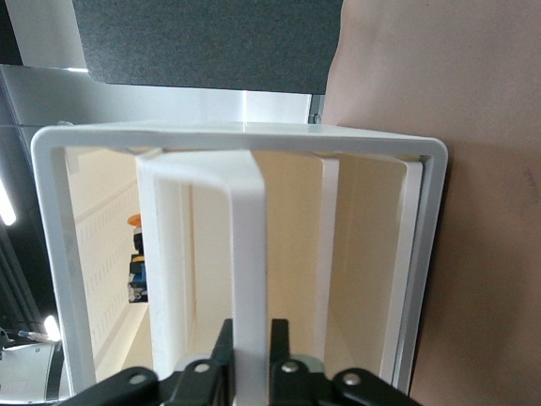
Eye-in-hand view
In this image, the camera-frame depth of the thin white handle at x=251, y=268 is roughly 0.135 m.
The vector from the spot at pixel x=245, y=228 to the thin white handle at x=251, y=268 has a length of 0.015 m.
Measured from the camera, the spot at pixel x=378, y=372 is 0.336 m away.
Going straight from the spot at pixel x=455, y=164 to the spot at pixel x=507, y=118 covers 0.057 m.
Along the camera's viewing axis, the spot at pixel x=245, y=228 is 0.136 m out.
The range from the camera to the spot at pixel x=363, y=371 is 0.111 m.
